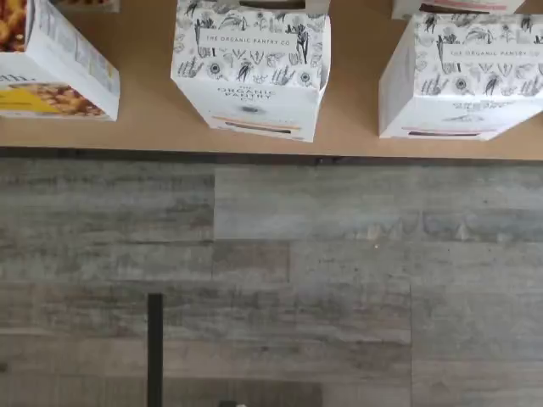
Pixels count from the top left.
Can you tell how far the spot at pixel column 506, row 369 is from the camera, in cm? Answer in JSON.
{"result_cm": 62.0}
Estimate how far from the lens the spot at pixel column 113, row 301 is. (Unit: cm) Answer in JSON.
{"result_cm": 64.8}
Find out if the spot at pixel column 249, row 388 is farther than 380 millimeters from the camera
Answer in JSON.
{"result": true}
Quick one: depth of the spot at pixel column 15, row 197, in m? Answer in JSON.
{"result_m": 0.662}
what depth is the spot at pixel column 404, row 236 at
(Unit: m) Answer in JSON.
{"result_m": 0.637}
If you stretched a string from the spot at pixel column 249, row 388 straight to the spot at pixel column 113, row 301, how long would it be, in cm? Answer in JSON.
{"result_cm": 20.3}
